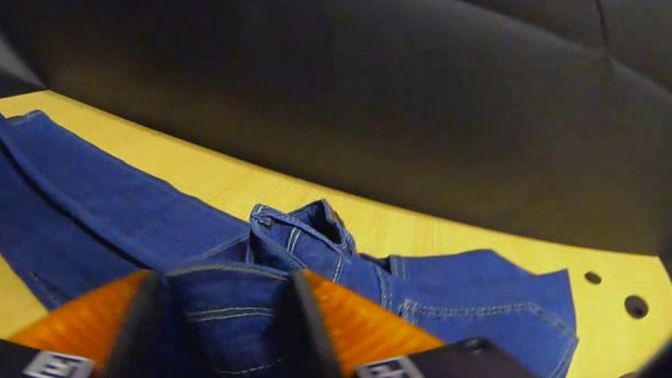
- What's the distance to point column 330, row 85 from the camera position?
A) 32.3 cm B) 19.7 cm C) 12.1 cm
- A) 32.3 cm
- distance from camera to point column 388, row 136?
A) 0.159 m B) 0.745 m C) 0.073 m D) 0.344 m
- D) 0.344 m
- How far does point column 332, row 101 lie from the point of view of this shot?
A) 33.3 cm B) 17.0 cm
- A) 33.3 cm
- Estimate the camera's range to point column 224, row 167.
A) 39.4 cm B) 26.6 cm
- A) 39.4 cm
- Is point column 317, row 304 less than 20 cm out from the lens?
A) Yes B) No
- A) Yes
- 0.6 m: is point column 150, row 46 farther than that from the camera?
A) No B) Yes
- A) No
